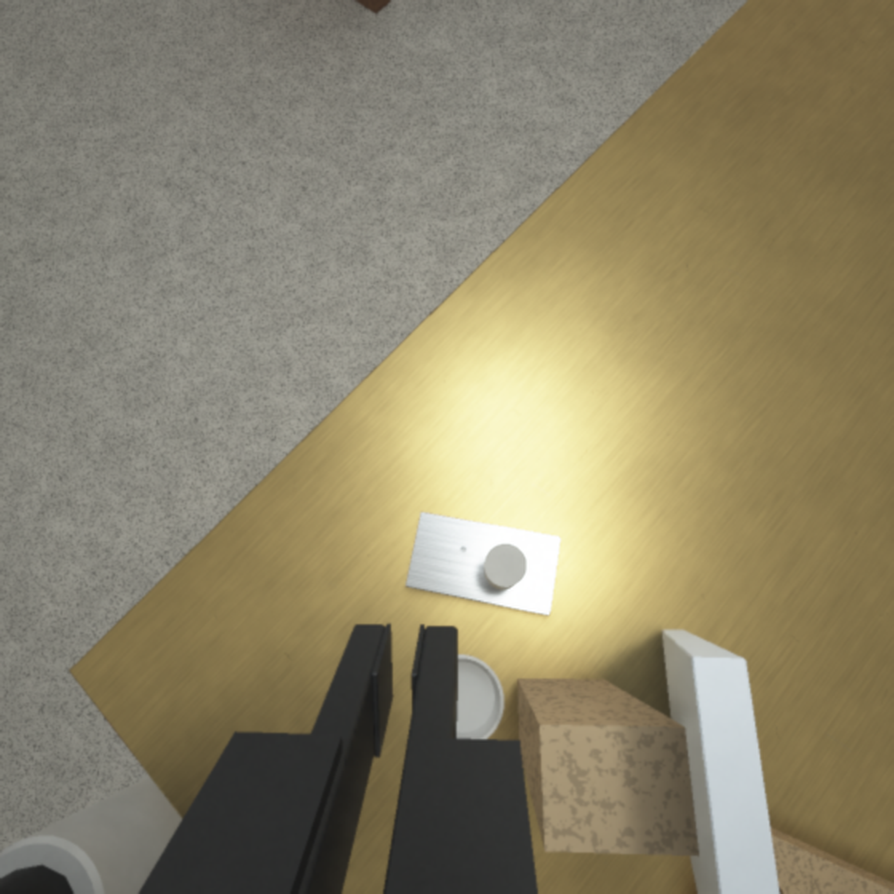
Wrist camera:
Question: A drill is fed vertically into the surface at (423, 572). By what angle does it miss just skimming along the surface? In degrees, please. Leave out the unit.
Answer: 90

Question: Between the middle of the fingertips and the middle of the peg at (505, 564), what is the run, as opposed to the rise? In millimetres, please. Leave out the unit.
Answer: 49

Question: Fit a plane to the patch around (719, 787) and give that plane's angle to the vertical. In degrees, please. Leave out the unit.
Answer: 75

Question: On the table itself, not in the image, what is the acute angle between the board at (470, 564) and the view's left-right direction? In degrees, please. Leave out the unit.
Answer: 11

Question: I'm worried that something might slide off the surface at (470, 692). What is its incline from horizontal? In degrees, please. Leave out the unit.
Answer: 0

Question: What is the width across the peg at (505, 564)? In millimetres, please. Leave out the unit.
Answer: 26

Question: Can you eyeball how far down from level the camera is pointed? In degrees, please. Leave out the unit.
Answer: 73

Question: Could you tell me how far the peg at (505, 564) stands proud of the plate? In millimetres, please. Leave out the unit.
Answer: 46

